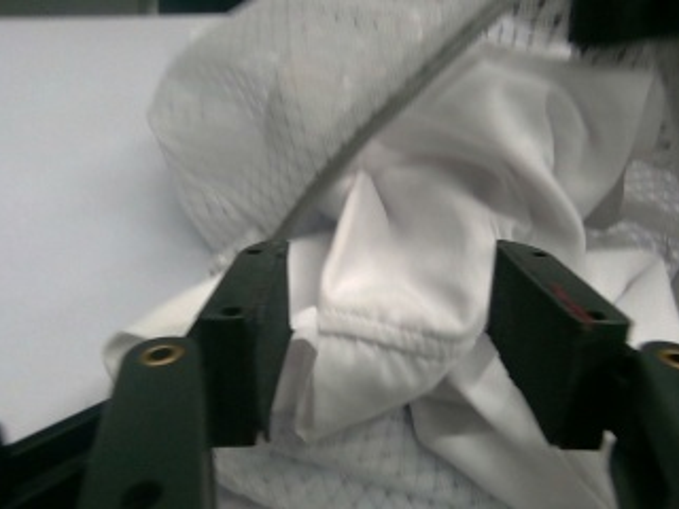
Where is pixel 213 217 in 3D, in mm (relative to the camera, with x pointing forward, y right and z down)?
(185, -50, -15)

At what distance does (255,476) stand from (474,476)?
0.203ft

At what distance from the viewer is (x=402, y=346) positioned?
10.8 centimetres

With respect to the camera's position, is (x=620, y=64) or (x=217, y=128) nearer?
(x=620, y=64)

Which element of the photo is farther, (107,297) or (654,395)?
(107,297)

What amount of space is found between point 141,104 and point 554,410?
29.5 centimetres

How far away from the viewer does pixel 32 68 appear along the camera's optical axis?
0.982ft

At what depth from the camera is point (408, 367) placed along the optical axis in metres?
0.108

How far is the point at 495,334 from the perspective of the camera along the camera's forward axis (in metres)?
0.100

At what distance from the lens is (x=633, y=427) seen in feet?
0.221

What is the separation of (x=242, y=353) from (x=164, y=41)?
392mm

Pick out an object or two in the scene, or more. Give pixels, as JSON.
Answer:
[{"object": "mesh", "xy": [259, 117]}, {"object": "garment", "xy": [406, 242]}]

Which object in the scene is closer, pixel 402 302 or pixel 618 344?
pixel 618 344

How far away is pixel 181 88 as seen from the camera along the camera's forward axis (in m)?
0.186

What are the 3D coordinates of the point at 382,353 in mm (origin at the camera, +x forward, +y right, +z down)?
(107, 10, 23)

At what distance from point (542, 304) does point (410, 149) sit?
9.4 centimetres

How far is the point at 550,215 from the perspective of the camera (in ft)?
0.501

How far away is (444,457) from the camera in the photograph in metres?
0.139
